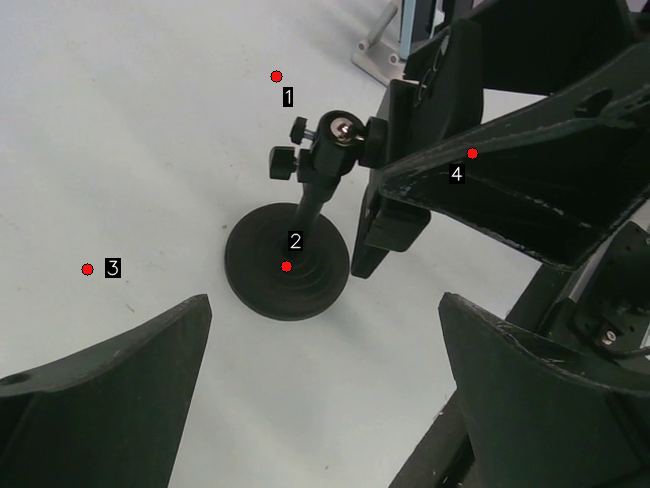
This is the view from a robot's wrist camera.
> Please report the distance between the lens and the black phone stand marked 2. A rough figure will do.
344 mm
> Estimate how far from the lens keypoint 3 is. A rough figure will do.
317 mm
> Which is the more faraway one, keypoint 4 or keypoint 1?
keypoint 1
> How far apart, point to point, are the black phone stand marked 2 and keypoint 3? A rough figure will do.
160 mm
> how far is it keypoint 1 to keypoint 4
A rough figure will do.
393 mm
